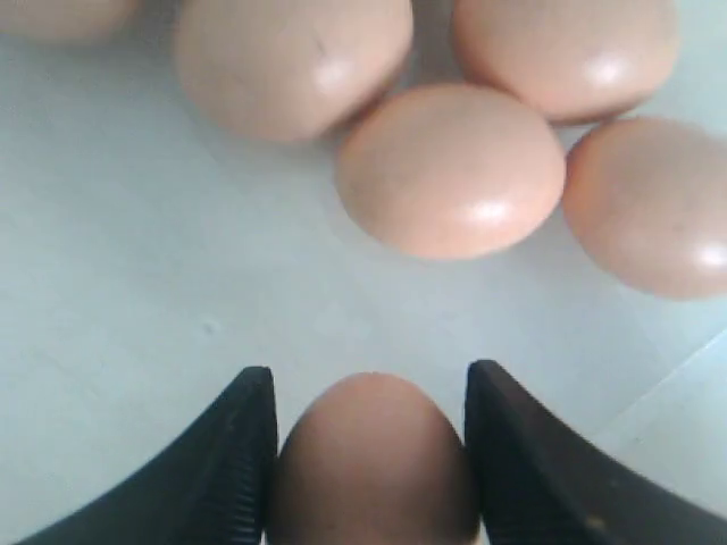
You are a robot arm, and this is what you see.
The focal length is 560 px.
Operator: Please tell me the depth of the brown eggs @ 451,170 as seen from the camera.
[1] 26.4 cm
[2] 13.4 cm
Robot: [2]
Operator: Please determine whether the surface at 485,84 is closer to the camera than the egg @ 369,466.
[1] No
[2] Yes
Robot: [1]
Operator: Which is the more distant of the surface at 367,466 and the surface at 558,184?
[1] the surface at 367,466
[2] the surface at 558,184
Robot: [2]
Operator: Range to the surface at 603,260?
[1] 10.3 cm
[2] 14.9 cm
[3] 7.2 cm
Robot: [2]
